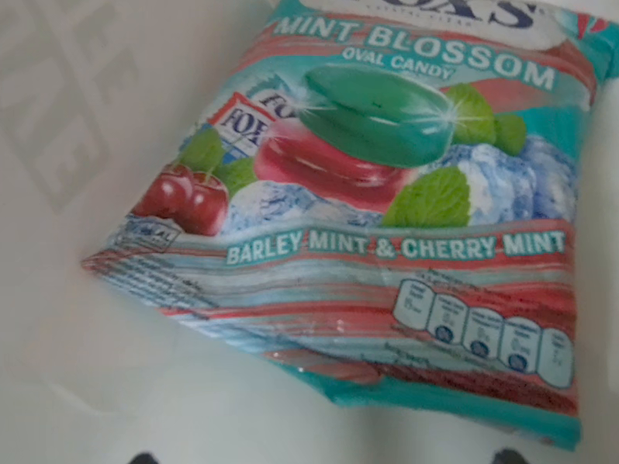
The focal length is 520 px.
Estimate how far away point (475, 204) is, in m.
0.177
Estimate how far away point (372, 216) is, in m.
0.179
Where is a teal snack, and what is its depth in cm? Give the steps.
Pixel: (381, 116)
Endpoints: (307, 98), (451, 134)
Size in pixels = √((451 - 307)² + (134 - 98)²) = 148 px
Actual size ≈ 5.5 cm
Depth = focal length × actual size / size in pixels = 520 × 5.5 / 148 = 19.3 cm
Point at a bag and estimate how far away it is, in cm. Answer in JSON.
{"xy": [350, 230], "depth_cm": 17.7}
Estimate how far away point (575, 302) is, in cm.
16.6
